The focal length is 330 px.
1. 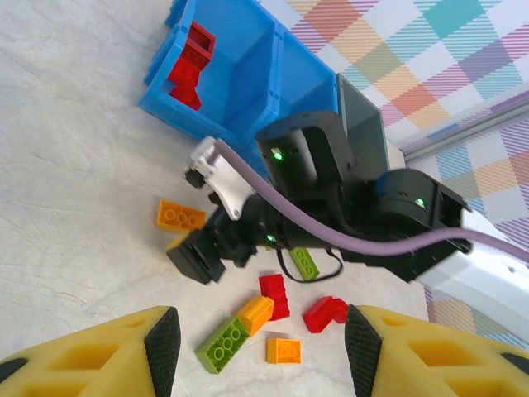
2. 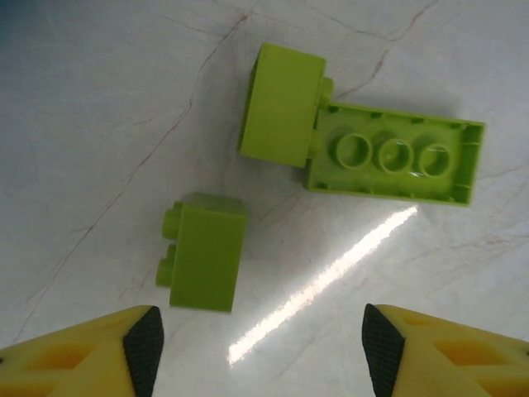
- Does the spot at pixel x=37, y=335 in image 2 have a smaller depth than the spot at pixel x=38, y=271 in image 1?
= Yes
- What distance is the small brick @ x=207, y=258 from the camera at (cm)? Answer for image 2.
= 9.6
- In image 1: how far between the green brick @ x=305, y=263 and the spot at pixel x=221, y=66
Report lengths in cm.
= 37.2
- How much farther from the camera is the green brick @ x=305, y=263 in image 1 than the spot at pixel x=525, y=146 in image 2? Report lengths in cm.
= 41.0
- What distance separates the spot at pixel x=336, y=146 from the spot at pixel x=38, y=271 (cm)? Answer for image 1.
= 29.6
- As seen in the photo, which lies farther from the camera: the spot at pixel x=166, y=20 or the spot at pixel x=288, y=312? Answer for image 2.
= spot at pixel x=288, y=312
